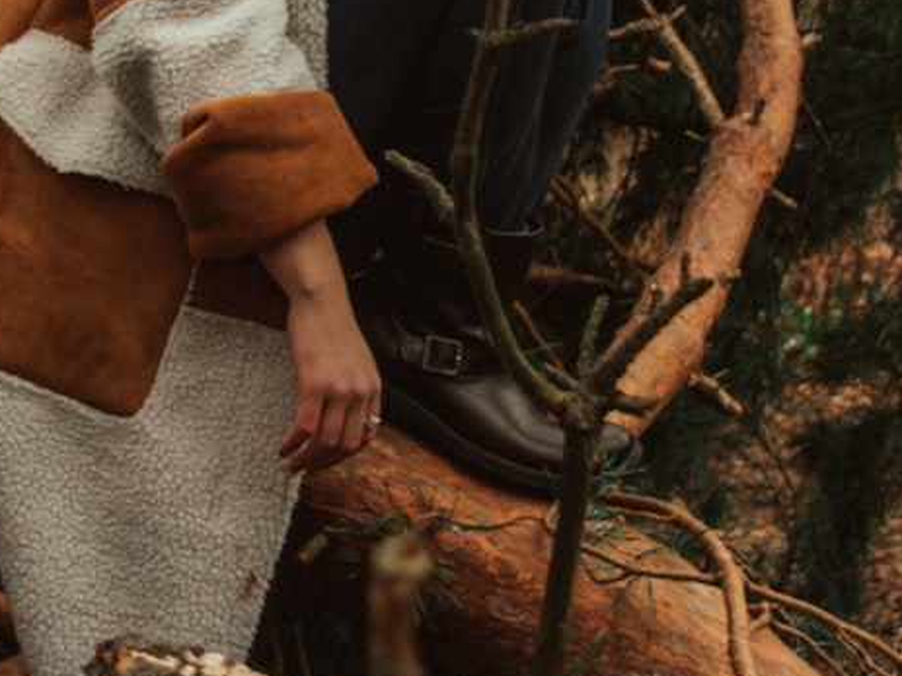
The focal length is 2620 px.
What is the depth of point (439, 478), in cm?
254.0
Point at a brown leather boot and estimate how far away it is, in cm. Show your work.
Pixel: (462, 359)
Endpoints: (382, 236), (552, 489)
Size in the image = √((552 − 382)² + (489 − 236)²) = 305 px
Real size ≈ 29.8 cm
Depth = focal length × real size / size in the image = 2620 × 29.8 / 305 = 256.0 cm
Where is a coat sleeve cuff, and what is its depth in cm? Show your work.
Pixel: (262, 170)
Endpoints: (174, 201), (353, 139)
Size in the image = √((353 − 174)² + (201 − 139)²) = 189 px
Real size ≈ 16.9 cm
Depth = focal length × real size / size in the image = 2620 × 16.9 / 189 = 234.3 cm
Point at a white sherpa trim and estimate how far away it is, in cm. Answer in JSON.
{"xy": [123, 484], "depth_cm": 250.8}
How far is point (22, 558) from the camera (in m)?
2.528
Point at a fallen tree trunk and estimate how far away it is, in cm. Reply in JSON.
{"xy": [636, 661], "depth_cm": 247.2}
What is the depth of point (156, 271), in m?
2.479
